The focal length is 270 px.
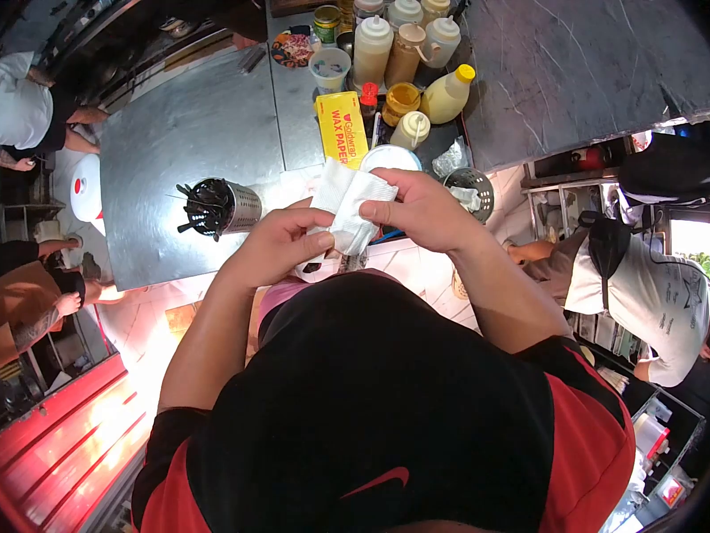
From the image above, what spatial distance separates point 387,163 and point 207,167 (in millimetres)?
452

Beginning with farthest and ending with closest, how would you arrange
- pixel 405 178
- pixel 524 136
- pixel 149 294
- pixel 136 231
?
pixel 149 294, pixel 136 231, pixel 524 136, pixel 405 178

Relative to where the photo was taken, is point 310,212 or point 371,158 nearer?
point 310,212

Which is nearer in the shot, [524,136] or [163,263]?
[524,136]

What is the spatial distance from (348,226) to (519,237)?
1500mm

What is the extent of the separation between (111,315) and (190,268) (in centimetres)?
121.6

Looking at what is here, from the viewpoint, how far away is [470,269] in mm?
323

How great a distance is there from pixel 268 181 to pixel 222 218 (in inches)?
6.66

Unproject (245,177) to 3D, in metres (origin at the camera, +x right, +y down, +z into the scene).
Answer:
(-0.275, -0.223, 0.619)

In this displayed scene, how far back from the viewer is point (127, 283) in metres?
0.615

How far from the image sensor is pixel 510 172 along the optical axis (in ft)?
4.332

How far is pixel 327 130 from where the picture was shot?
1.703 feet

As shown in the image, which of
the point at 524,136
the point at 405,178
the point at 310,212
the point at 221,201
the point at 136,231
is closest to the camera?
the point at 405,178

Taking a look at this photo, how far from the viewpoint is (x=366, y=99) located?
18.35 inches

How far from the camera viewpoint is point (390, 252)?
1.452 m

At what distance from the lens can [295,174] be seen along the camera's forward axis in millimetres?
534

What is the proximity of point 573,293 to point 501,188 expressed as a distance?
0.847 metres

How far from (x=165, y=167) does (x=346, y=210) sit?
1.967 ft

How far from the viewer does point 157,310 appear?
1.322 metres

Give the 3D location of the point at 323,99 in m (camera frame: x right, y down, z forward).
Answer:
(-0.068, -0.356, 0.501)

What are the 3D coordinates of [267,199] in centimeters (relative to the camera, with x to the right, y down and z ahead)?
(-21.8, -16.9, 64.4)

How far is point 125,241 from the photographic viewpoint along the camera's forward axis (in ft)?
1.940

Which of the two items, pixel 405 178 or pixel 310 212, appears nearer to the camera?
pixel 405 178
